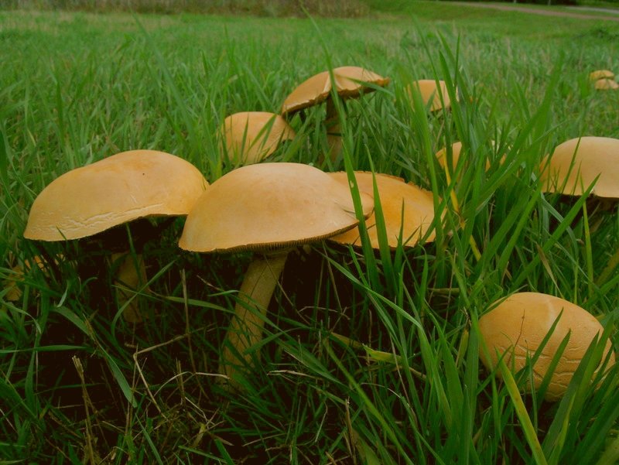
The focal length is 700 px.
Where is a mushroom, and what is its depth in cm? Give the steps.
Position in the image: (265, 232)
Endpoints: (219, 371), (299, 164)
Span in the image = √((299 - 219)² + (371 - 164)²) = 222 px
True span ≈ 9.8 cm
Distance from the camera = focal length · true span / span in the image = 700 · 9.8 / 222 = 30.9 cm
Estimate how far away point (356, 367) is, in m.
0.334
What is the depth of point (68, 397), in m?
0.343
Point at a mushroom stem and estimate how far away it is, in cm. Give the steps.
Position in the image: (250, 313)
Endpoints: (228, 378), (271, 253)
Span in the image = √((271 - 228)² + (378 - 253)²) = 132 px
True span ≈ 6.4 cm
Distance from the camera = focal length · true span / span in the image = 700 · 6.4 / 132 = 33.9 cm
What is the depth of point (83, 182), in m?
0.321
